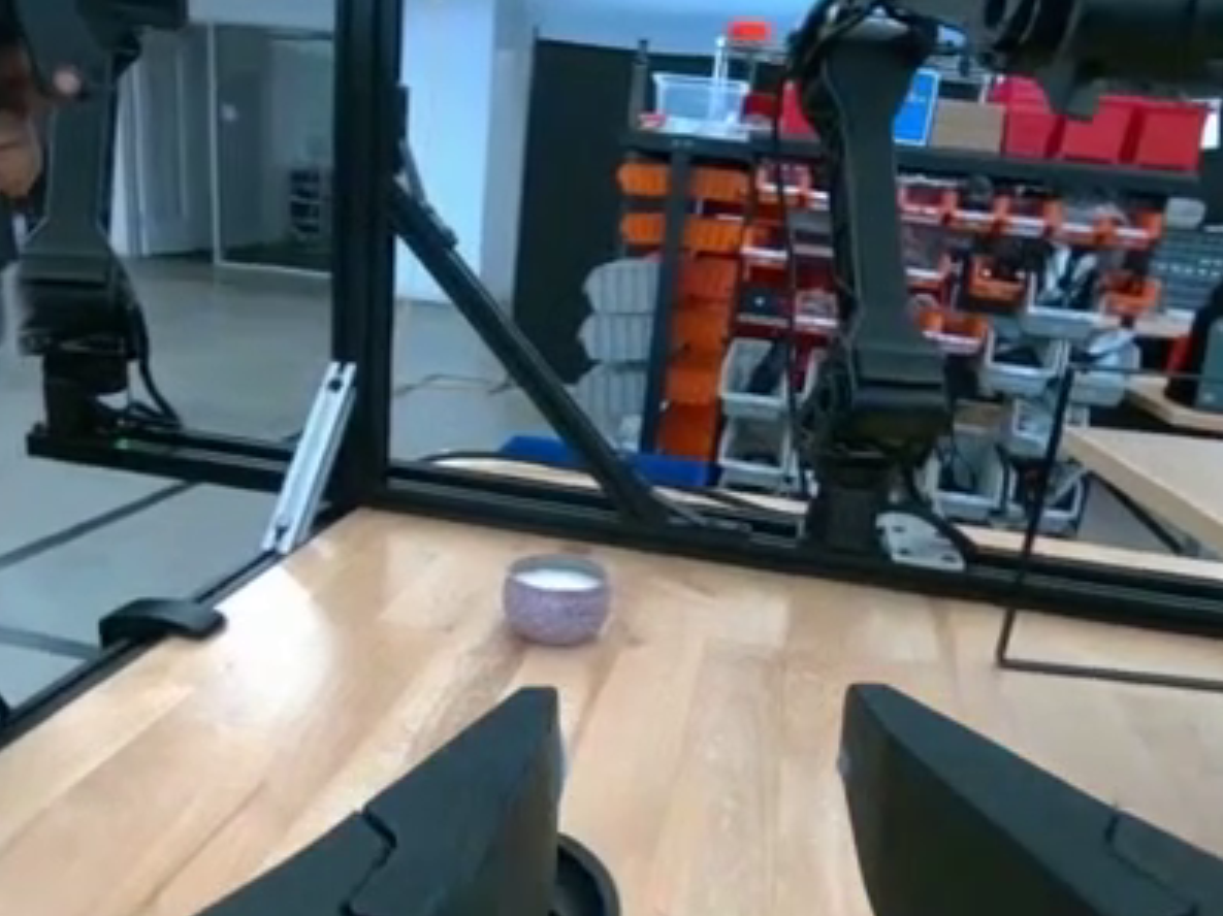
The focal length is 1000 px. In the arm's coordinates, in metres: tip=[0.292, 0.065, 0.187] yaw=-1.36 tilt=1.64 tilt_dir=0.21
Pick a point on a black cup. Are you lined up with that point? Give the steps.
Black cup: at (574, 908)
Going straight down, the gripper lands: below the image
Offset right in the image ≈ -0.012 m
Offset up in the image ≈ 0.001 m
Image right, in the arm's axes = (cos(yaw), sin(yaw)) = (cos(-1.36), sin(-1.36)) = (0.209, -0.978)
Image up, in the arm's axes = (-sin(yaw), cos(yaw)) = (0.978, 0.209)
Move = offset right · image right + offset up · image up = -0.012 · (0.209, -0.978) + 0.001 · (0.978, 0.209) = (-0.002, 0.012) m
Goal = tip + move = (0.292, 0.065) + (-0.002, 0.012) = (0.290, 0.077) m
Distance to move = √((-0.002)² + 0.012²) = 0.012 m
Lined up (within 0.02 m)? 0.012 < 0.02, so yes
